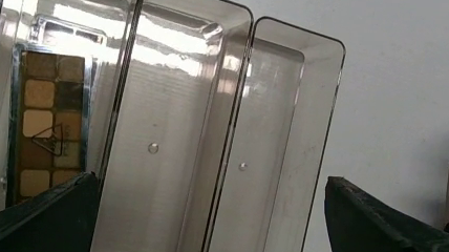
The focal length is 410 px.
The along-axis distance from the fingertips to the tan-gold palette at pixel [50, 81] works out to 13 cm.
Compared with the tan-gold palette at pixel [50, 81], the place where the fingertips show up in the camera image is lower.
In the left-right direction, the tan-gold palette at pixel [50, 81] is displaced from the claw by 12 cm to the left.
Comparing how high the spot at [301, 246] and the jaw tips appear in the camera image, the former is lower.
